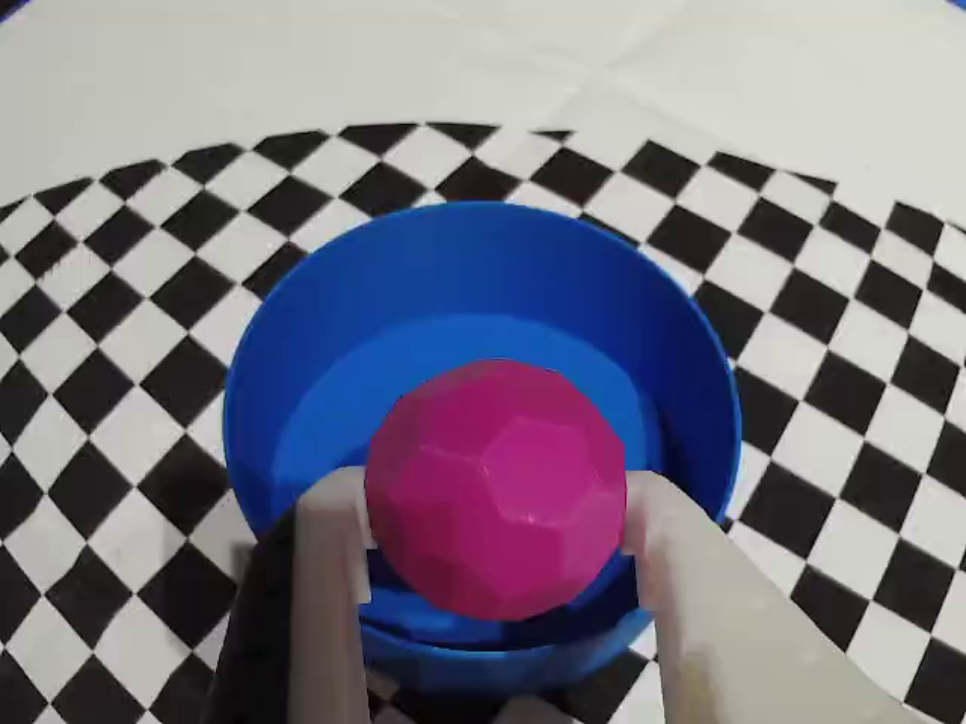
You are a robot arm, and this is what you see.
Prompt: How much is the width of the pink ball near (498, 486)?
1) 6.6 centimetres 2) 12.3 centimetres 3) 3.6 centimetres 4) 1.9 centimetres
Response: 3

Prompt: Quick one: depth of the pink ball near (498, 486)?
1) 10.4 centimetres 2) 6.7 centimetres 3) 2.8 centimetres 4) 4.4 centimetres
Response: 1

